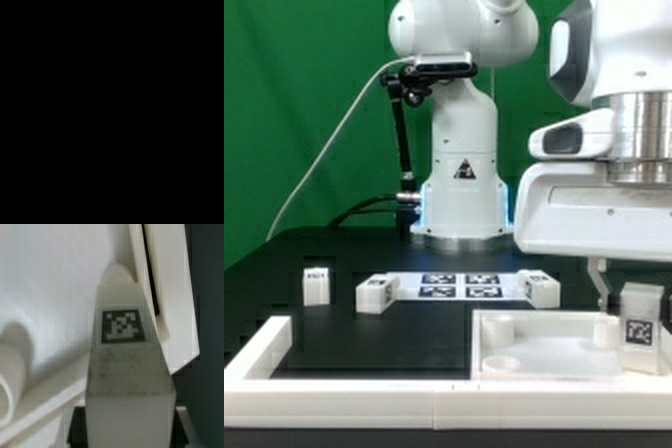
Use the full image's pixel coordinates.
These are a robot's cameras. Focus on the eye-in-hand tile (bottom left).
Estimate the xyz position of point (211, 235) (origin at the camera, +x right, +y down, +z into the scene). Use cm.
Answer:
(8.1, -4.6, 13.1)

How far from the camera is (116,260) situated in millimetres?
133

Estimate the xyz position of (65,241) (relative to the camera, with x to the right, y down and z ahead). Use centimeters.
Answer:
(-3.9, -4.2, 12.8)

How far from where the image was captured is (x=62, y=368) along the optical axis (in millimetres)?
157

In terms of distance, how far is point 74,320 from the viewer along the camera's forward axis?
145 millimetres

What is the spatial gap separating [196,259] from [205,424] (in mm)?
111

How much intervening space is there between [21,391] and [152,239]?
5.34 inches

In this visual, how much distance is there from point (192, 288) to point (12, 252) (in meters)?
0.155

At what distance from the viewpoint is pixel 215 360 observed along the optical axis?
0.161m

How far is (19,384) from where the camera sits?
5.57 inches

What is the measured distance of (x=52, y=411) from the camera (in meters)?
0.140

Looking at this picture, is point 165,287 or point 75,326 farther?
point 75,326

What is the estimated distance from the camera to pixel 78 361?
0.496 feet

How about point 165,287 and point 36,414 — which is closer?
point 165,287

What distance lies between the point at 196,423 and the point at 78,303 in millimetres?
151

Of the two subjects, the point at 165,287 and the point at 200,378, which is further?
the point at 200,378

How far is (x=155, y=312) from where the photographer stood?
128mm

